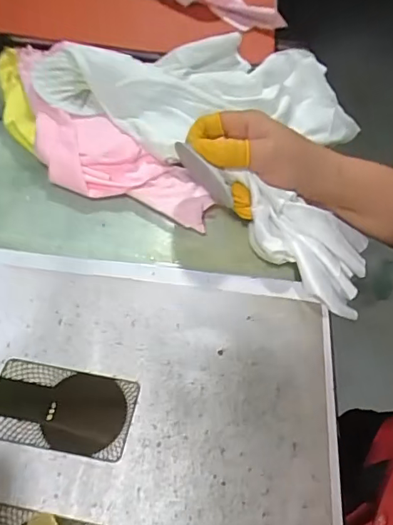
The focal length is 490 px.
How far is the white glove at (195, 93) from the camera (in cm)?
44.3
